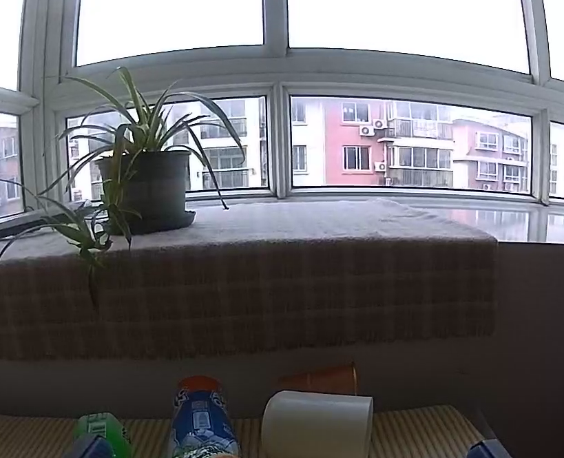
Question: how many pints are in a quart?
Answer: two pints

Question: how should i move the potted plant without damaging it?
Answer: hold it by the pot, keep it upright and avoid pulling on the long leaves.

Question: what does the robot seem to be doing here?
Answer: maybe picking up or sorting items

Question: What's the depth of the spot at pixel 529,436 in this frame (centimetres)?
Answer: 51.8cm.

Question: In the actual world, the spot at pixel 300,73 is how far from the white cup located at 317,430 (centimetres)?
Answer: 105.3cm.

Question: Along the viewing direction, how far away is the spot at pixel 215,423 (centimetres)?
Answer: 33.7cm.

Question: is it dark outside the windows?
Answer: no, it's daylight

